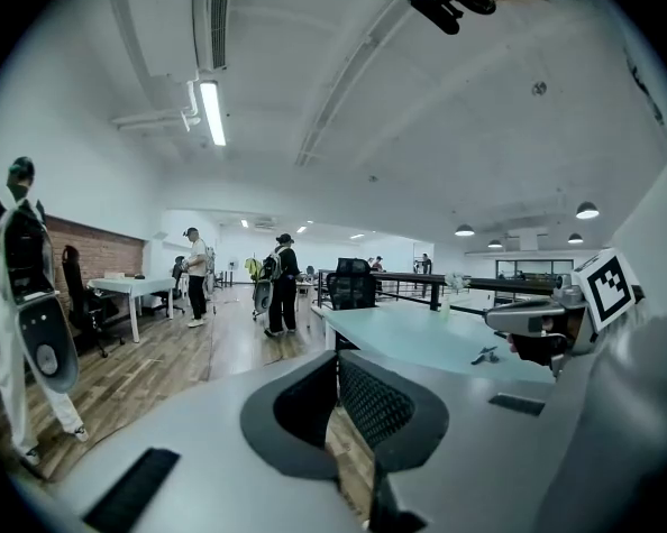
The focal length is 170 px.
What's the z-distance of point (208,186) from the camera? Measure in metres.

2.818 m

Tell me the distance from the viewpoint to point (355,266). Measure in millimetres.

1610 mm

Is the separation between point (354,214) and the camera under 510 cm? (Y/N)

Y

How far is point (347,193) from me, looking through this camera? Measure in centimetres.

388.5 cm

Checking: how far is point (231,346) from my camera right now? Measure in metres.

1.852 m

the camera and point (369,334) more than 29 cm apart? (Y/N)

Y

